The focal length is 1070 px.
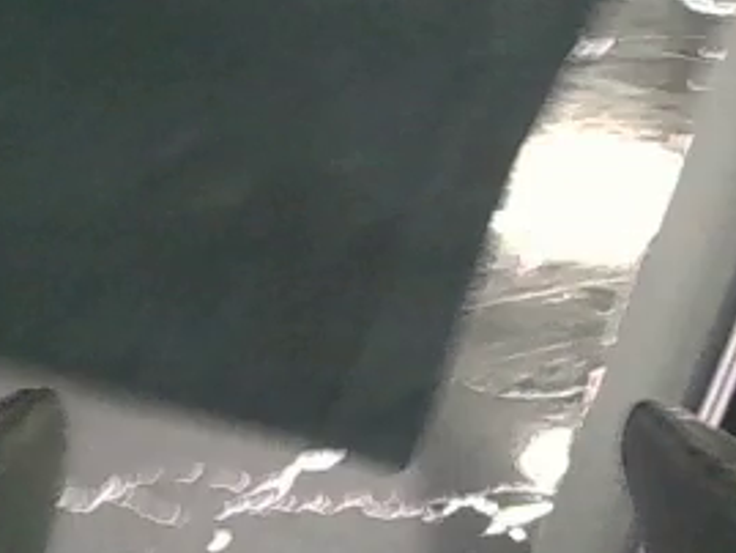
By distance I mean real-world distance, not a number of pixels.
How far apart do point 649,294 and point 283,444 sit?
0.093 meters

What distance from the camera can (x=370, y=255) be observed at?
228 millimetres

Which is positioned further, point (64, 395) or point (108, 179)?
point (64, 395)

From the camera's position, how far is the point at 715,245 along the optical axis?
0.247 m

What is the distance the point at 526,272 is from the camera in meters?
0.243

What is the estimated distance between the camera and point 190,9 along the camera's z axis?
0.680 feet

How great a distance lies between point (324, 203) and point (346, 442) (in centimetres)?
5.5

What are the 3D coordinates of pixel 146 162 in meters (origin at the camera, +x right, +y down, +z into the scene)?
(-0.045, -0.023, 0.218)

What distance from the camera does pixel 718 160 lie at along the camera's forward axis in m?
0.238

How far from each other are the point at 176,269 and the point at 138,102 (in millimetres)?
37

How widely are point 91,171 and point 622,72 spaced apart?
0.112 metres

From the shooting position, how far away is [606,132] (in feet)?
0.755

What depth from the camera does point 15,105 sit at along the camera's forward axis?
0.690 ft

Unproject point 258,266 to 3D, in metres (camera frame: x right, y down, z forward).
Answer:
(-0.023, -0.002, 0.228)

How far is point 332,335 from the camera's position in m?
0.231

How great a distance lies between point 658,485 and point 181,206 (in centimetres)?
12.1

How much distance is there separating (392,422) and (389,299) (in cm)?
2.8

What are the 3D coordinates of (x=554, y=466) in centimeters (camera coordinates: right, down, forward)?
(4.7, 4.8, 26.7)

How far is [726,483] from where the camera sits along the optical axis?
115mm
